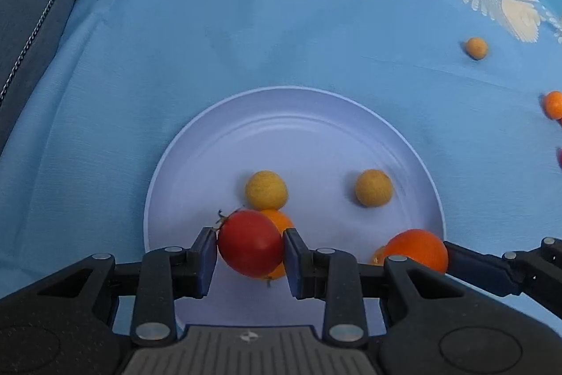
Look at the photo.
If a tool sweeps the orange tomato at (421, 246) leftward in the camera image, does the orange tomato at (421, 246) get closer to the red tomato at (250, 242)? Yes
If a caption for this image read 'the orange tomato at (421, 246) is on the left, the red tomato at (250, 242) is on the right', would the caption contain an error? Yes
